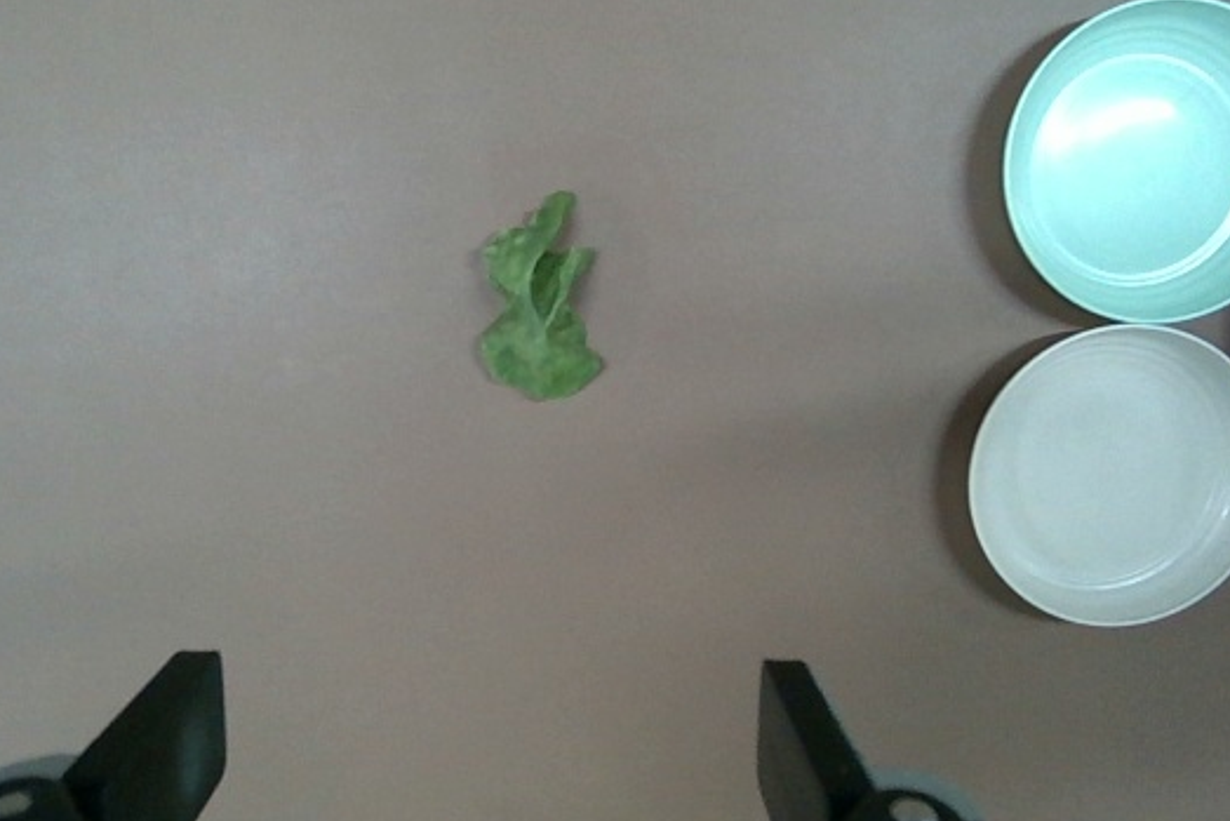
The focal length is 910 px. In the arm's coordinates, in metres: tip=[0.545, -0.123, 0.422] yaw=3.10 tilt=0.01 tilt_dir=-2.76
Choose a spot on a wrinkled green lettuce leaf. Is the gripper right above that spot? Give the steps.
Wrinkled green lettuce leaf: pixel (535, 351)
Where the gripper would land: (527, 402)
Gap right in the picture ~ 0.006 m
Gap up in the picture ~ 0.035 m
Picture right, in the arm's axes = (cos(yaw), sin(yaw)) = (cos(3.10), sin(3.10)) = (-0.999, 0.042)
Picture up, in the arm's axes = (-sin(yaw), cos(yaw)) = (-0.042, -0.999)
Move = gap right * picture right + gap up * picture up = 0.006 * (-0.999, 0.042) + 0.035 * (-0.042, -0.999) = (-0.007, -0.035) m
Goal = tip + move = (0.545, -0.123) + (-0.007, -0.035) = (0.538, -0.158) m
Length of the move = sqrt((-0.007)**2 + (-0.035)**2) = 0.036 m
Lined up (within 0.02 m)? 0.036 >= 0.02, so no
